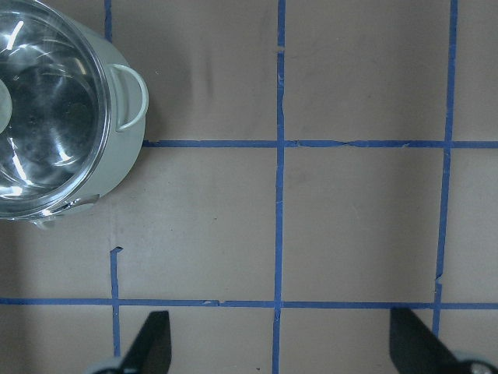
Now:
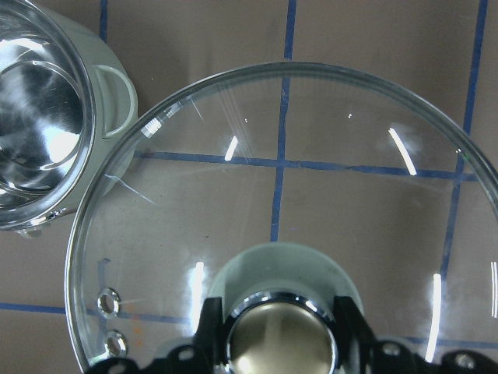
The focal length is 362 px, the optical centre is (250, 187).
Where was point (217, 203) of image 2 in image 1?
[225, 186]
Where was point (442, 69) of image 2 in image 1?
[423, 47]
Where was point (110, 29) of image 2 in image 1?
[114, 31]
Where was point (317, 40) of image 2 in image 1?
[307, 28]
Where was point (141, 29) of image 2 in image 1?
[143, 30]
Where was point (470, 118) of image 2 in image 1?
[452, 89]
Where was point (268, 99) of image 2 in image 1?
[266, 85]
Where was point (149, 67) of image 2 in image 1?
[152, 64]
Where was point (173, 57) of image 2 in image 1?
[175, 53]
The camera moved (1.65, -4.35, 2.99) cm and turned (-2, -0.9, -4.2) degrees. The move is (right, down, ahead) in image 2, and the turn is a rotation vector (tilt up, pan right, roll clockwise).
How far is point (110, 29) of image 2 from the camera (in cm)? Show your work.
Same point in image 1: (114, 31)
Lens distortion: small
With the camera's turn undone = (114, 31) rotated by (2, 0.9, 4.2) degrees = (131, 7)
Parallax in y = 7 - 29 = -22 px
Pixels from centre = 7 - 187 = -180 px
Depth = (focal length × move down - pixels from centre × move ahead) / parallax = (362 × (-4.35) - (-180) × 2.99) / (-22) = (-1574.7 - (-538.2)) / (-22) = -1036.5 / (-22) = 47.1 cm
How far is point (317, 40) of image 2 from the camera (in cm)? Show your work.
Same point in image 1: (307, 28)
Lens distortion: small
With the camera's turn undone = (307, 28) rotated by (2, 0.9, 4.2) degrees = (326, 17)
Parallax in y = 17 - 40 = -23 px
Pixels from centre = 17 - 187 = -170 px
Depth = (focal length × move down - pixels from centre × move ahead) / parallax = (362 × (-4.35) - (-170) × 2.99) / (-23) = (-1574.7 - (-508.3)) / (-23) = -1066.4 / (-23) = 46.4 cm
